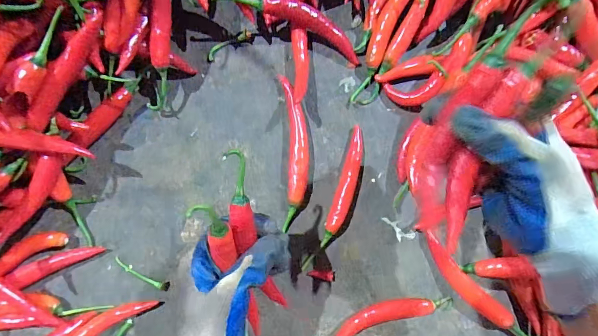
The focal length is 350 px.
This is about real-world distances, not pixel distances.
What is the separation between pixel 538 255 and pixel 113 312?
38.9cm

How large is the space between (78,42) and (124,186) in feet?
0.50

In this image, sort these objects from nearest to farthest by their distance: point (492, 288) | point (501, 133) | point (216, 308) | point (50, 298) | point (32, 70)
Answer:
point (501, 133), point (216, 308), point (32, 70), point (50, 298), point (492, 288)

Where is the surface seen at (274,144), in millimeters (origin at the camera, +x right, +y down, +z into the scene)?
(-28, -27, 398)

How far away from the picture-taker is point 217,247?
26.5cm

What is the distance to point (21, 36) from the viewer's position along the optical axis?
31.0 cm

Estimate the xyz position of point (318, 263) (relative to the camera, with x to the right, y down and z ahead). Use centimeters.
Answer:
(2.1, 10.6, 39.3)

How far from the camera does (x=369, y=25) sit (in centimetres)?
39.7

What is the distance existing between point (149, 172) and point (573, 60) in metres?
0.47

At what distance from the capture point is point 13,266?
14.04 inches

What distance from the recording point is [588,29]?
1.248 ft

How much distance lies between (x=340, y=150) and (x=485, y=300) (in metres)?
0.22

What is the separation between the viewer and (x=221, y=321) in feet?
0.83

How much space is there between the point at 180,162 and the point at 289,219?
0.447 feet

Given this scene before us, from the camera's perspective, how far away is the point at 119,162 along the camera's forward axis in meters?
0.38

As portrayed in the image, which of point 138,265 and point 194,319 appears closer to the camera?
point 194,319

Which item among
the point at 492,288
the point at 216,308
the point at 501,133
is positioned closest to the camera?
the point at 501,133

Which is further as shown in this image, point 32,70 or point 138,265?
point 138,265

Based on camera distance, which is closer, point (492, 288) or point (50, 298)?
point (50, 298)

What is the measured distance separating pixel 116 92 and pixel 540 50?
18.14 inches

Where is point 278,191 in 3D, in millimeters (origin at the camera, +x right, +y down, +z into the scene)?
(-23, 26, 395)

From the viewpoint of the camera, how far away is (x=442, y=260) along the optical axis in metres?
0.39

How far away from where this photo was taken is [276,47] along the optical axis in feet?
1.32
